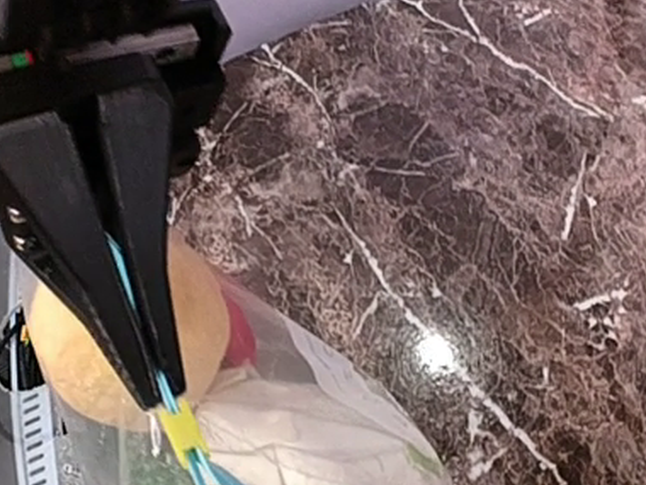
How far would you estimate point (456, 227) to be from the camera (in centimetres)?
42.0

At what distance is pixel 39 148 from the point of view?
123 millimetres

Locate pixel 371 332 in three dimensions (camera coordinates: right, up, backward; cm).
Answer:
(3.3, -6.0, -39.0)

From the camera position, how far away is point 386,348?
0.380 metres

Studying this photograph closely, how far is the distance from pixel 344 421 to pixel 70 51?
15.3cm

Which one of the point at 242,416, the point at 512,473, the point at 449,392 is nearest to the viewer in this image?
the point at 242,416

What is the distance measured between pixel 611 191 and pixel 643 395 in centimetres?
15.9

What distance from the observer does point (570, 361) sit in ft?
1.124

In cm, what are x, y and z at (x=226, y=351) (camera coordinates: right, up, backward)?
(-3.6, -4.1, -21.5)

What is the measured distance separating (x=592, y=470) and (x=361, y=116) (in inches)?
13.58

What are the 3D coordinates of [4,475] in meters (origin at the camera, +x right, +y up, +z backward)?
(-0.251, -0.181, -0.386)

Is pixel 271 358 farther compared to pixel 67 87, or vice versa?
pixel 271 358

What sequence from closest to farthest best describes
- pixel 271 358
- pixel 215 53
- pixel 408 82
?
1. pixel 215 53
2. pixel 271 358
3. pixel 408 82

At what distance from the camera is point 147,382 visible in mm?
136

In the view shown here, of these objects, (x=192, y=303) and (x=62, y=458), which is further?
(x=62, y=458)

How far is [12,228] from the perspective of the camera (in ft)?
0.507

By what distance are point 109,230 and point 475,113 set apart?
403 mm

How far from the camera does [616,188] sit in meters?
0.405

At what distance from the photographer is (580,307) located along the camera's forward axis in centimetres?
36.1

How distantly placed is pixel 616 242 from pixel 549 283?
6.1 cm

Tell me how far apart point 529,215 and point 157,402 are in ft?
1.116

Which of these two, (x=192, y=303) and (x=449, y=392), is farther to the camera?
(x=449, y=392)

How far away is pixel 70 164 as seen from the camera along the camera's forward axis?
5.00 inches
